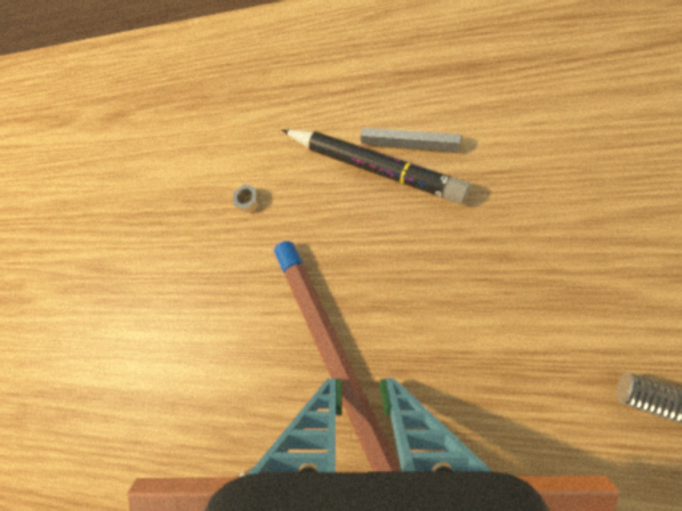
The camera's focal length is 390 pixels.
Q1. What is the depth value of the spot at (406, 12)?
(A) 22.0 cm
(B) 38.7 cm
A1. (A)

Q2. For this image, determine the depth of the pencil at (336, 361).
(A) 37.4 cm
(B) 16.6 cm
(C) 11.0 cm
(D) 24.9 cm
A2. (B)

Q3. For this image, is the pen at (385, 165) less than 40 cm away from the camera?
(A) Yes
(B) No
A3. (A)

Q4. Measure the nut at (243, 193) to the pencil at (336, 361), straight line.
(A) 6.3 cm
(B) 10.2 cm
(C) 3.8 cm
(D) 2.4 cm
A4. (B)

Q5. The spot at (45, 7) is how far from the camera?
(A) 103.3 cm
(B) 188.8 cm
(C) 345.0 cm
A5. (B)

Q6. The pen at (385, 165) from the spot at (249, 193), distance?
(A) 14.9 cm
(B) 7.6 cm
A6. (B)

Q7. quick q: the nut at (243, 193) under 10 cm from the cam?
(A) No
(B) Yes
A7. (A)

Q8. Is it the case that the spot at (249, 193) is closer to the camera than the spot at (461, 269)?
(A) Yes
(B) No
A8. (B)

